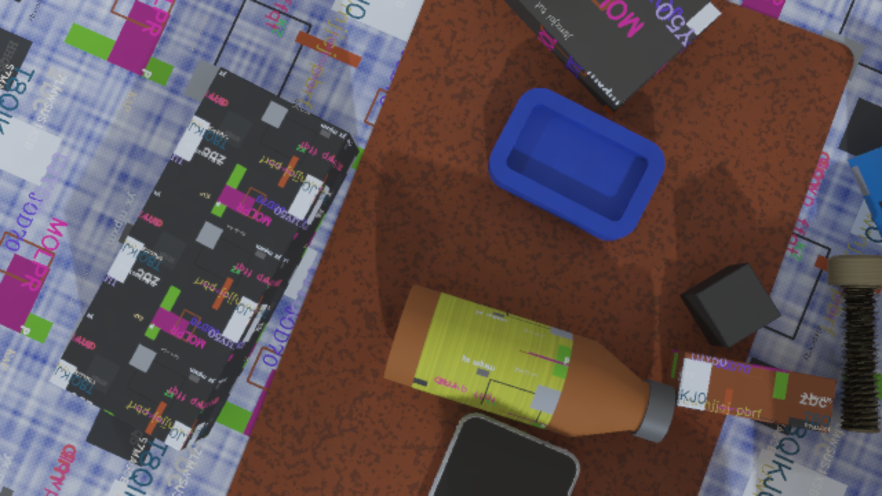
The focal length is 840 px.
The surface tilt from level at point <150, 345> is 0°.
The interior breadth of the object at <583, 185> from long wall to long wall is 3.9 centimeters.
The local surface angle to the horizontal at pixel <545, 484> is 0°.
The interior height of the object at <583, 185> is 0.8 centimeters.
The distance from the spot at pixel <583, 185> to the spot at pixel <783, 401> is 15.2 centimeters.
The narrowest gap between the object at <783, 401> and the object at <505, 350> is 0.3 centimeters.
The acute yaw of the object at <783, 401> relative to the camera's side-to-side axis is 10°.
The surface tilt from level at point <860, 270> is 24°.
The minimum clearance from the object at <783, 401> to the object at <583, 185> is 6.7 centimeters.
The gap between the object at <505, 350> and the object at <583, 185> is 5.6 centimeters.
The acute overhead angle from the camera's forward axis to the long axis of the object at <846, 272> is 7°.
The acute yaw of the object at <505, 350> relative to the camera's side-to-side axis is 17°.
